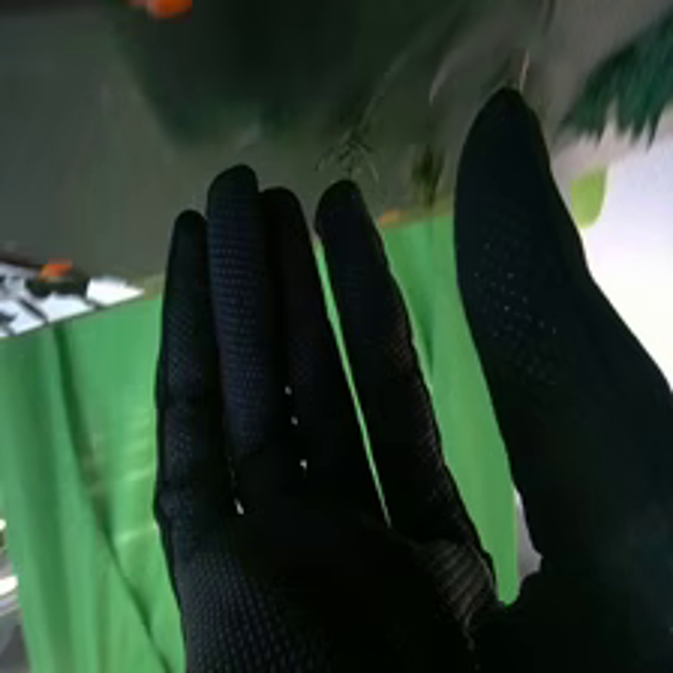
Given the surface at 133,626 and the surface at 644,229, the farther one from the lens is the surface at 644,229.
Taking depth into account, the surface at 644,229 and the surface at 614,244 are 1.0 feet apart.
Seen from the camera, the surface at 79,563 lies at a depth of 4.0 feet.
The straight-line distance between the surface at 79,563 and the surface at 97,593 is 0.3 feet.
